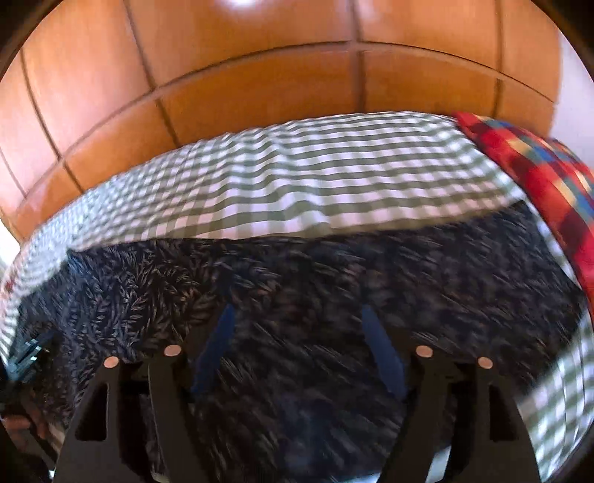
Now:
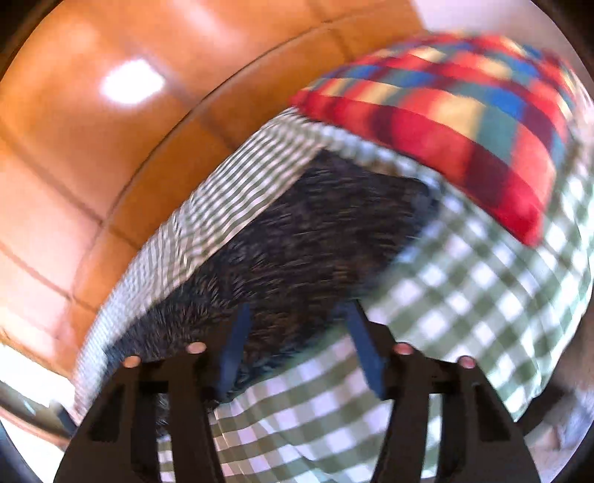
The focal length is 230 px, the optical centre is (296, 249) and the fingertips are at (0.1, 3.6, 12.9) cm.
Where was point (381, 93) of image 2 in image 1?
[570, 196]
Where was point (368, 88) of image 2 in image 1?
[558, 180]
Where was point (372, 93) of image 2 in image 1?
[563, 190]
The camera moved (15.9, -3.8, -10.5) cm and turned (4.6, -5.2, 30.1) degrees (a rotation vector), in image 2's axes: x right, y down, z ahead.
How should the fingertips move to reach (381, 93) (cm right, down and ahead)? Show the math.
Same point in image 1: (570, 196)
Lens distortion: too large to triangulate
Depth ≈ 20.0 cm
Right of the camera ≈ 9.5 cm
Down from the camera ≈ -17.5 cm
From the fingertips = (right, down, depth) − fingertips = (9.5, -17.5, 20.0) − (0.1, 3.6, 12.9) = (9.4, -21.1, 7.1) cm
Would closing now pinch that exact spot? no
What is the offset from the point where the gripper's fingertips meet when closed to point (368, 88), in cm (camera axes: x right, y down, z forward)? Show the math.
Same point in image 1: (558, 180)
Lens distortion: too large to triangulate
Depth ≈ 22.1 cm
Right of the camera ≈ 8.9 cm
Down from the camera ≈ -19.9 cm
From the fingertips = (right, down, depth) − fingertips = (8.9, -19.9, 22.1) − (0.1, 3.6, 12.9) = (8.8, -23.5, 9.2) cm
Would closing now pinch that exact spot? no
